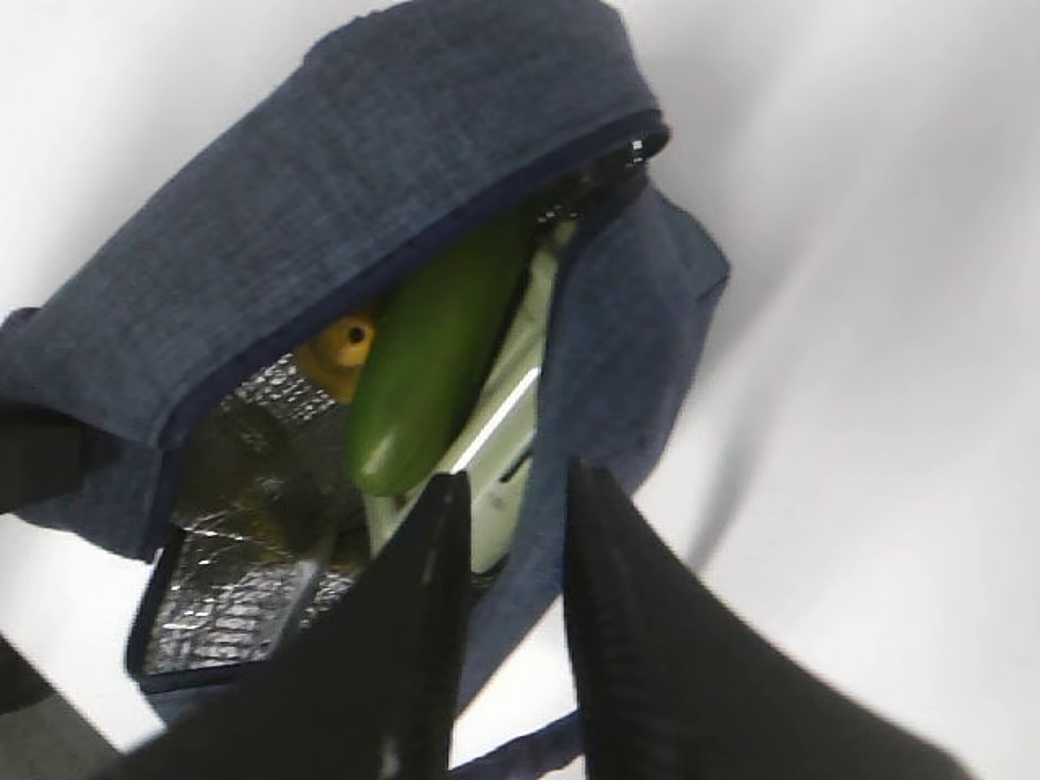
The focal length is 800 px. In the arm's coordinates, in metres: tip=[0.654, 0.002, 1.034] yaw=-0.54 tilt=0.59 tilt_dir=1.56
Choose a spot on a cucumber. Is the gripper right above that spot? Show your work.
Cucumber: at (431, 366)
Where the gripper would land: (682, 454)
Gap right in the picture ≈ -0.067 m
Gap up in the picture ≈ 0.033 m
Picture right, in the arm's axes = (cos(yaw), sin(yaw)) = (cos(-0.54), sin(-0.54)) = (0.858, -0.514)
Picture up, in the arm's axes = (-sin(yaw), cos(yaw)) = (0.514, 0.858)
Move = gap right · picture right + gap up · picture up = -0.067 · (0.858, -0.514) + 0.033 · (0.514, 0.858) = (-0.041, 0.063) m
Target = tip + move = (0.654, 0.002) + (-0.041, 0.063) = (0.613, 0.065) m
Distance to move = √((-0.041)² + 0.063²) = 0.075 m
Lined up (within 0.02 m)? 0.075 ≥ 0.02, so no
